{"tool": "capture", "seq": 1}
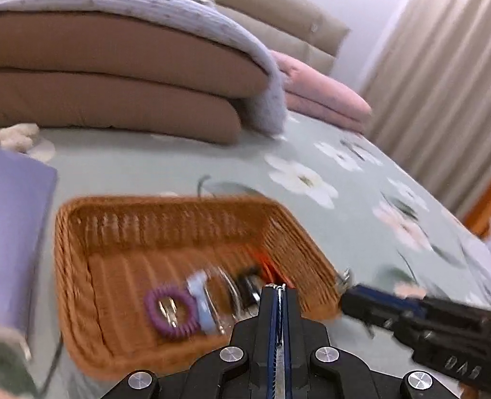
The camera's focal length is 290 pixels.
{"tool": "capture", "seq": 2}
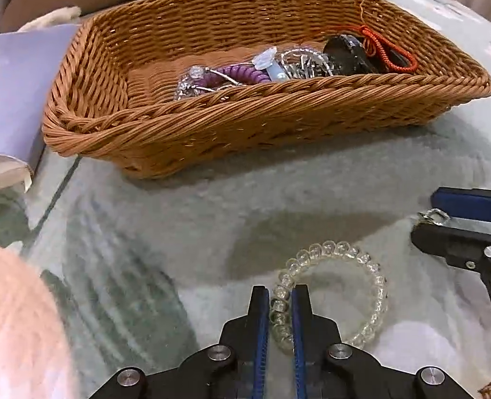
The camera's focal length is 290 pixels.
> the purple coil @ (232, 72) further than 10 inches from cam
No.
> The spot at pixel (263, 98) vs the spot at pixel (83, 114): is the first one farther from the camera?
No.
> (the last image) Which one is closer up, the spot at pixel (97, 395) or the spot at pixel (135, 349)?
The spot at pixel (97, 395).
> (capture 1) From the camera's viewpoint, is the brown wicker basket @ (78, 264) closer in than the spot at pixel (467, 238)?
Yes.
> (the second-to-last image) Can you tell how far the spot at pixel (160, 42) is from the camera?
Approx. 19.4 inches.
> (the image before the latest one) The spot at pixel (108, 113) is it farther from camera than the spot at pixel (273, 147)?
No.
